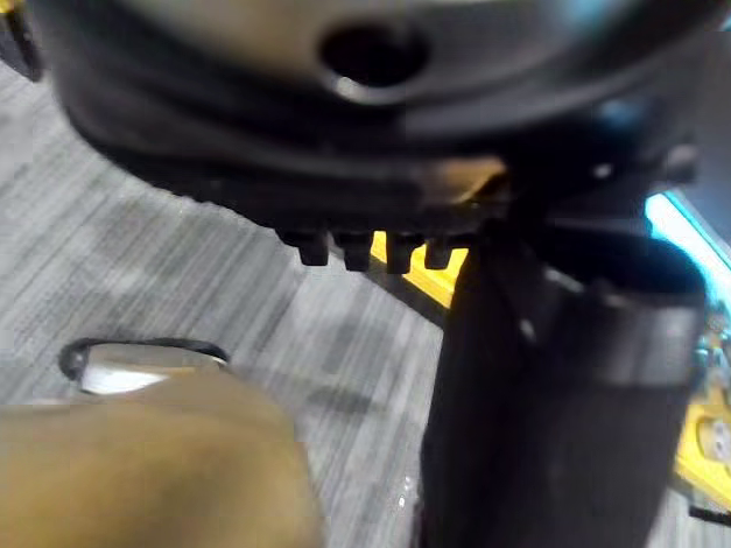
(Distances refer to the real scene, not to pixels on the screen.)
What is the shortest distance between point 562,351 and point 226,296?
0.619m

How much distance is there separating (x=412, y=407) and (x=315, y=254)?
0.662 metres

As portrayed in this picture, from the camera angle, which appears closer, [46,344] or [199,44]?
[199,44]

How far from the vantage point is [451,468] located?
60 mm

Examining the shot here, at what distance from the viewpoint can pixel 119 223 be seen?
566 mm

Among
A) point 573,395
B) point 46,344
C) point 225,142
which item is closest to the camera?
point 573,395

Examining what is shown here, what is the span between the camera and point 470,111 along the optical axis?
46 millimetres

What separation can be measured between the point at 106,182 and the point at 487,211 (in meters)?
0.672

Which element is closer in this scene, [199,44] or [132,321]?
[199,44]

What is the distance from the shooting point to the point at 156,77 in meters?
0.057

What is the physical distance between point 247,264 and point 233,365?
17.5 centimetres

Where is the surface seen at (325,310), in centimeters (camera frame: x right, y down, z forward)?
(-7.5, 7.1, 66.8)

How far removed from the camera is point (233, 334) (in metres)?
0.596

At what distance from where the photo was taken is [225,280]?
60.8cm

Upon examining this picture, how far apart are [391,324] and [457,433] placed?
26.36 inches

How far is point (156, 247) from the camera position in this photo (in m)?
0.578

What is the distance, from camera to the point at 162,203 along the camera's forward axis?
23.40 inches

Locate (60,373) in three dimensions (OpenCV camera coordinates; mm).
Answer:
(-427, 140, 505)

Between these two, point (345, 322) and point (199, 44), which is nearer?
point (199, 44)

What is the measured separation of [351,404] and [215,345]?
0.867ft

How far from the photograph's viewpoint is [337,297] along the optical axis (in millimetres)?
684

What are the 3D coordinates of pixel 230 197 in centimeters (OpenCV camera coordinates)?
(-2.9, -1.6, 7.8)

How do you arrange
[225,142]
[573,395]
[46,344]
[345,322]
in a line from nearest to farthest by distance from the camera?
[573,395] → [225,142] → [46,344] → [345,322]
